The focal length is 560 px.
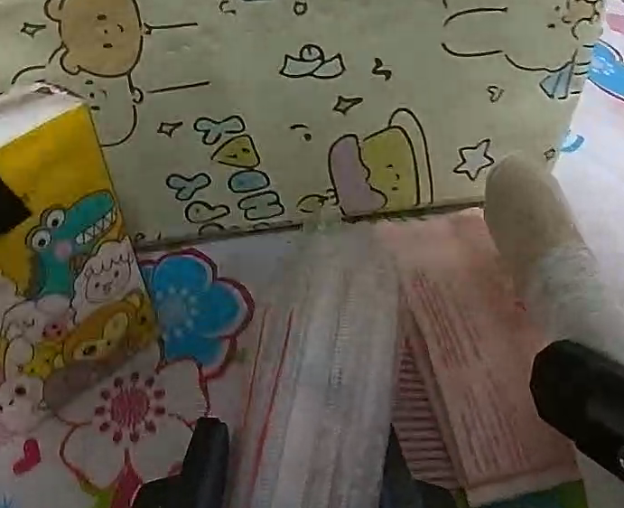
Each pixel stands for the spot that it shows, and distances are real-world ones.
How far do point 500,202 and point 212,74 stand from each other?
0.078 meters

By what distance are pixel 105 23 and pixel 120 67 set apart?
12 millimetres

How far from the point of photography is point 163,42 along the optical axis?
0.367 feet

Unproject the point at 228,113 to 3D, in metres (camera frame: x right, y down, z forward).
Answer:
(-0.020, -0.034, 0.132)

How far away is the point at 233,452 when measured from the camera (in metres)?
0.099

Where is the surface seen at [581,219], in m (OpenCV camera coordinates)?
(0.098, -0.014, 0.186)

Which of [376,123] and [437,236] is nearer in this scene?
[376,123]

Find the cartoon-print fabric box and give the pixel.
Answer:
(284, 68)

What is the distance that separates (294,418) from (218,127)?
0.243 feet

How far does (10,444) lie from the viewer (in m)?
0.123

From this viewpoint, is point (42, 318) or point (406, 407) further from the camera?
point (406, 407)

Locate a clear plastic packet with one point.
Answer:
(330, 384)

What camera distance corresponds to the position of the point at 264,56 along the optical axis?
4.82 inches

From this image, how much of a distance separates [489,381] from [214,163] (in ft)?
0.295

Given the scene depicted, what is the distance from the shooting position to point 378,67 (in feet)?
0.434

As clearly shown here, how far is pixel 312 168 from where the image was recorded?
15.3 centimetres

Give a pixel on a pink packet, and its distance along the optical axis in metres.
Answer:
[474, 375], 0.132 metres

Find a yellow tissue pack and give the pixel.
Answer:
(32, 285)

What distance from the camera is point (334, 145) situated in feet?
0.486

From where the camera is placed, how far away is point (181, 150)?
0.449 feet

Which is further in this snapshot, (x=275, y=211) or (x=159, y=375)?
(x=275, y=211)
